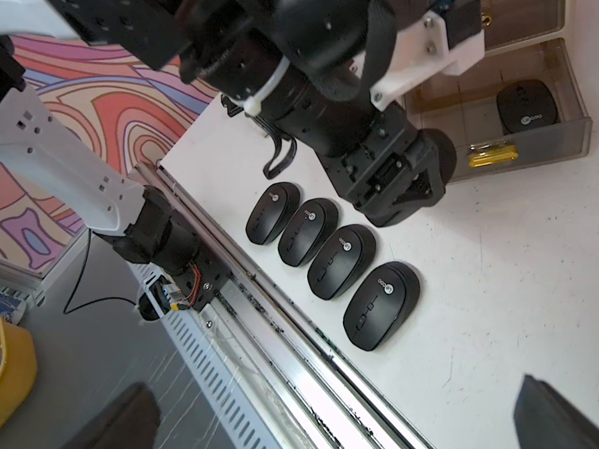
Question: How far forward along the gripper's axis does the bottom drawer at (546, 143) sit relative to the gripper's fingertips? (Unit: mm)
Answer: 326 millimetres more.

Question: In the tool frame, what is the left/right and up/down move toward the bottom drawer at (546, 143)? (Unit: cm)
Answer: Shift 22 centimetres to the right and 6 centimetres down.

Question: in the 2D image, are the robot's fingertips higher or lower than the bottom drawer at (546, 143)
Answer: The robot's fingertips are lower in the 2D image.

